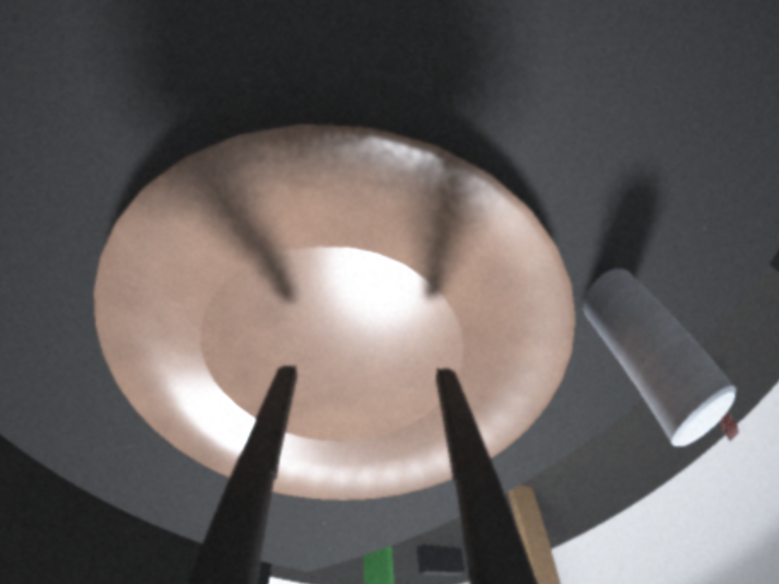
The gap between the jaw tips and the plate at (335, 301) is about 30 mm.
The cylinder is located 103 mm from the end effector's fingertips.
Centering the tool tip on the surface at (402, 473) calls for a sideways translation of 19 mm to the right.
